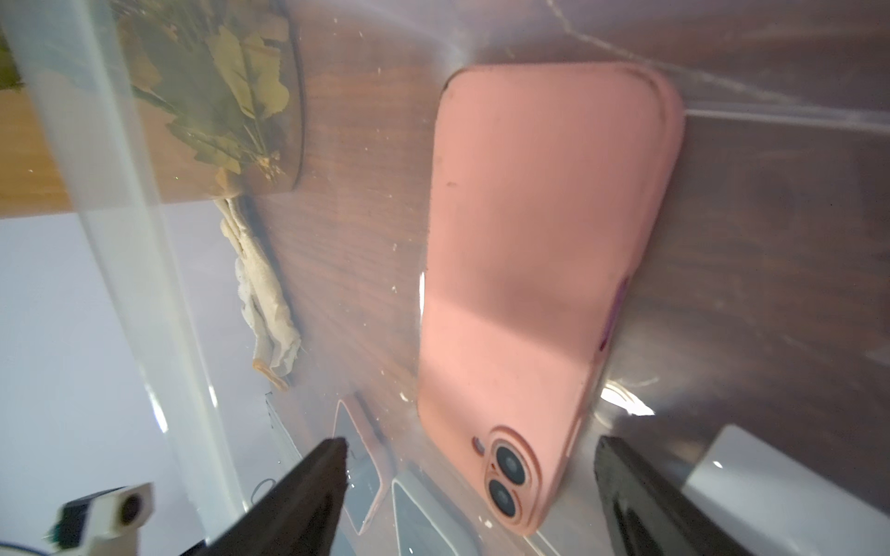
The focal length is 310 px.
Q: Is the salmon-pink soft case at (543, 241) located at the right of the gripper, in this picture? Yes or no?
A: yes
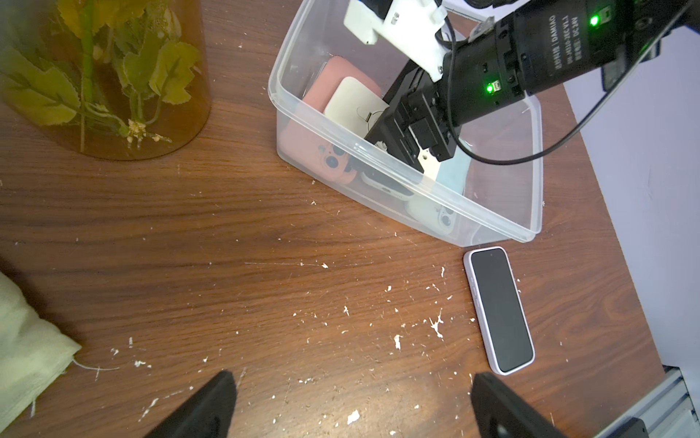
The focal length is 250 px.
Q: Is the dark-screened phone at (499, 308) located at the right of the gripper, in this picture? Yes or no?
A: yes
